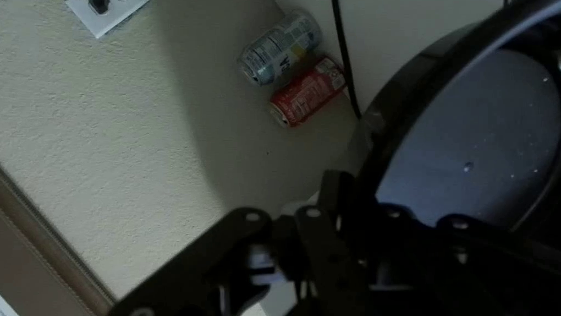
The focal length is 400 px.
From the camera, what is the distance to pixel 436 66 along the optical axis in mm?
122

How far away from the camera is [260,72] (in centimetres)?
56.7

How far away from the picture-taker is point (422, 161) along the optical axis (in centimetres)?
16.9

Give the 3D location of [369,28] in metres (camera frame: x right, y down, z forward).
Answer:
(0.108, -0.157, 0.493)

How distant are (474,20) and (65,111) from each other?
518mm

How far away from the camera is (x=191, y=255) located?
4.07 inches

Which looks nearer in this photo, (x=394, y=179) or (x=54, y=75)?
(x=394, y=179)

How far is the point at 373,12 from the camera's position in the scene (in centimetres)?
46.7

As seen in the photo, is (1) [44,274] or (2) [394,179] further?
(1) [44,274]

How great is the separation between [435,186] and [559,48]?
0.071 m

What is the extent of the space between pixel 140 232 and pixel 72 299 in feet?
0.418

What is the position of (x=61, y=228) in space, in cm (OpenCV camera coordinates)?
(-30.6, 9.9, 55.4)

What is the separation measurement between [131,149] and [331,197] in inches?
19.63

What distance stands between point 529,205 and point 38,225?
572mm

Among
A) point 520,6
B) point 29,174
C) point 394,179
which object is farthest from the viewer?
point 29,174

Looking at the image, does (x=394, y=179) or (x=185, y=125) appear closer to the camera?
(x=394, y=179)

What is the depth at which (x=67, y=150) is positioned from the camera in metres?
0.558

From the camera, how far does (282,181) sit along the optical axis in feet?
2.084

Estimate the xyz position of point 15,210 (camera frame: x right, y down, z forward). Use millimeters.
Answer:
(-362, 72, 538)

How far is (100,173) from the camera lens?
1.865ft

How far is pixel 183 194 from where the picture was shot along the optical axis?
59.7cm

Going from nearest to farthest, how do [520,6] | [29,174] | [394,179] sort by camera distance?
[520,6] → [394,179] → [29,174]
